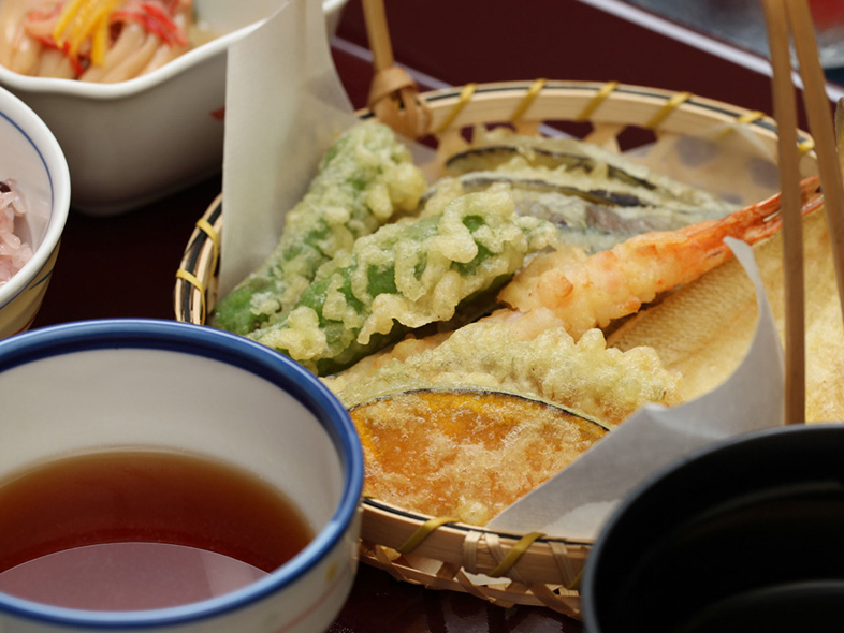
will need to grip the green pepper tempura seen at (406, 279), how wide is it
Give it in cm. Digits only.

2.8

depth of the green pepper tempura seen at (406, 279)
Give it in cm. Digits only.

39.7

